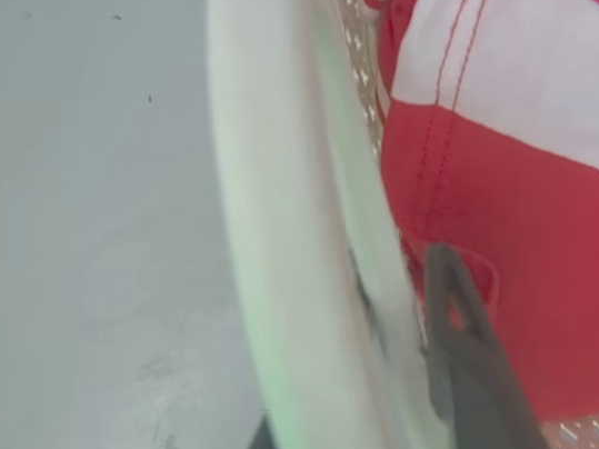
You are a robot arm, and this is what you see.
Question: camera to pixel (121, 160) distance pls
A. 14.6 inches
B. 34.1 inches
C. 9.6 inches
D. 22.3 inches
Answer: C.

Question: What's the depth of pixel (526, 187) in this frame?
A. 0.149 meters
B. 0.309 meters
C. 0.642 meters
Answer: A.

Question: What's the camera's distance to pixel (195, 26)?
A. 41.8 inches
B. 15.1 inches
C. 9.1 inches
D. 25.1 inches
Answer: C.

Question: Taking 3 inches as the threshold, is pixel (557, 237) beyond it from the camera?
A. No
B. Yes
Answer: B.

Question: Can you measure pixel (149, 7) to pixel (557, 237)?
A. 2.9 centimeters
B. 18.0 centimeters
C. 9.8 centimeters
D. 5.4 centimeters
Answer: B.

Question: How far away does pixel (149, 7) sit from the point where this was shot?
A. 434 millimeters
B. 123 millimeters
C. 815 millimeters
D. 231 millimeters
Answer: D.

